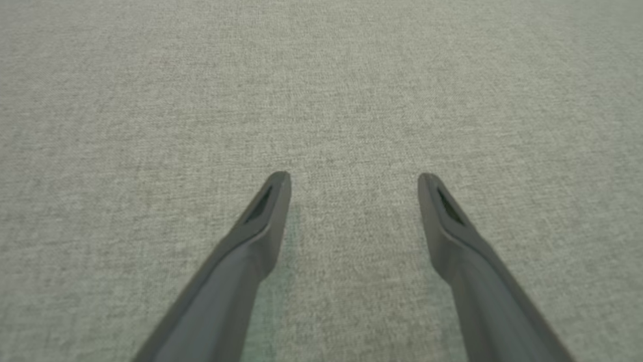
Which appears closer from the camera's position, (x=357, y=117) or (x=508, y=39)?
(x=357, y=117)

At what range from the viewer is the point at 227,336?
0.225 feet

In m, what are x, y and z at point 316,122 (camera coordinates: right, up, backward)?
(-0.002, 0.026, -0.142)

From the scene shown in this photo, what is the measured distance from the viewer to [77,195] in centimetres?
11.9

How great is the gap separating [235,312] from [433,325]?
0.191 feet

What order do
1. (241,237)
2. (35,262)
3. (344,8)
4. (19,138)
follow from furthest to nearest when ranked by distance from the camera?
(344,8), (19,138), (35,262), (241,237)

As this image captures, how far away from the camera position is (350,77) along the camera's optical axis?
6.37 inches

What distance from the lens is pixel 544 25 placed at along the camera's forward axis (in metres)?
0.207

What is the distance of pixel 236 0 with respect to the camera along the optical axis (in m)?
0.223

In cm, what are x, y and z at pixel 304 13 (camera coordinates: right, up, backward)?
(-1.1, 11.3, -20.8)

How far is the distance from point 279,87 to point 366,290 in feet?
0.344

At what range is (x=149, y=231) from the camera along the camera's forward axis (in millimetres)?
111

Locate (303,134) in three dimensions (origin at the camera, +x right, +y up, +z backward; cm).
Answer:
(-0.7, 2.0, -13.7)

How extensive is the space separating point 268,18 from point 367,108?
0.350 feet

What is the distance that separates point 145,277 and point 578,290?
0.457ft

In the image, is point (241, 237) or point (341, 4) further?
point (341, 4)

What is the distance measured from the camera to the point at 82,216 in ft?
0.374

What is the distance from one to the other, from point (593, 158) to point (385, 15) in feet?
0.499

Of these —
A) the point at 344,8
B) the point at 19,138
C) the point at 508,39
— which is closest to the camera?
the point at 19,138

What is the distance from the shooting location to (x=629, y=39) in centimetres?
20.0

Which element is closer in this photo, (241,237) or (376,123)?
(241,237)

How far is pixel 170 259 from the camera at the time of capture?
0.105m
